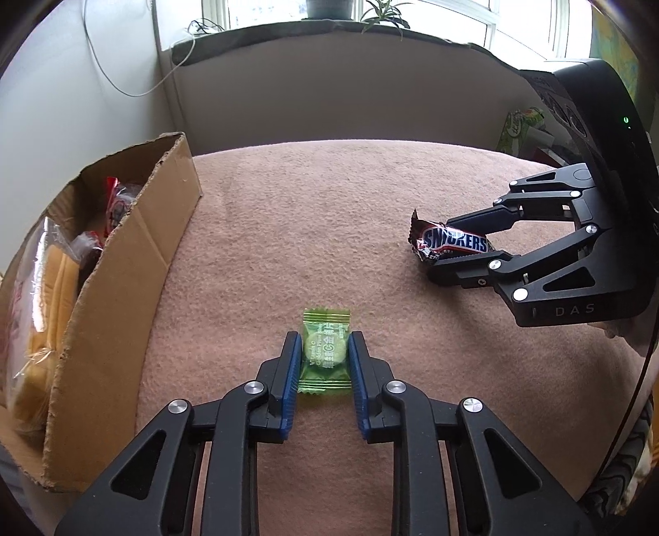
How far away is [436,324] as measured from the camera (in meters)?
0.132

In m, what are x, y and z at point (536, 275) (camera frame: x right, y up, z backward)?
(0.098, -0.001, -0.087)

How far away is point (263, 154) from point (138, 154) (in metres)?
0.135

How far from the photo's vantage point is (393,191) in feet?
0.680

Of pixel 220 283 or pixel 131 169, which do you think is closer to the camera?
pixel 220 283

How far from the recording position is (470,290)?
0.480 feet

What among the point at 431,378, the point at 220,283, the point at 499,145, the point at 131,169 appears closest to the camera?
the point at 431,378

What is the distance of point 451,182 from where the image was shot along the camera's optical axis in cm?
22.3

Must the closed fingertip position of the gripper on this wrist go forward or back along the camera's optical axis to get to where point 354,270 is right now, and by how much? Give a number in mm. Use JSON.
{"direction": "forward", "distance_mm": 24}

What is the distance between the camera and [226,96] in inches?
20.01

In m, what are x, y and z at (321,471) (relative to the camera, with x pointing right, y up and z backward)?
(-0.001, -0.086, -0.086)

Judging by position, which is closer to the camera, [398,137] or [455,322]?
[455,322]

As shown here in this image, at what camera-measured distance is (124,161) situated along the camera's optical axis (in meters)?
0.172

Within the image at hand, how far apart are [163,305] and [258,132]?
2.080 feet

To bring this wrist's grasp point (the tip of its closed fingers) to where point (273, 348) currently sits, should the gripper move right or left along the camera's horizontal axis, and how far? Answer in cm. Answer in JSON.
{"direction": "left", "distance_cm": 2.6}

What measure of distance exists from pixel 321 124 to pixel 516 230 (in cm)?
60.6

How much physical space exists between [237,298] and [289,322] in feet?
0.116

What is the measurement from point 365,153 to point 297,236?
5.66 inches

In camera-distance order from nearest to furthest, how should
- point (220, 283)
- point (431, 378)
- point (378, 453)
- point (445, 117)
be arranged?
point (378, 453) < point (431, 378) < point (220, 283) < point (445, 117)

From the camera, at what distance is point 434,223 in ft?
0.463

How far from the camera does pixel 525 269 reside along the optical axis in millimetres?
89

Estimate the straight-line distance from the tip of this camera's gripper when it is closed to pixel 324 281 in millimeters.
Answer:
36

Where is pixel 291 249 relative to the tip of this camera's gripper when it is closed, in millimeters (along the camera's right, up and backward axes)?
(-22, 51, -35)

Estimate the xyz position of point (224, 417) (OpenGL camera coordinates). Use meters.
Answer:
(-0.030, -0.042, -0.063)

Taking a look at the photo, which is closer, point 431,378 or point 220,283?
point 431,378

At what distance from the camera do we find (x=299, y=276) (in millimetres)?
152

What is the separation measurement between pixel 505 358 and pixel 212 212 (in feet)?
0.773
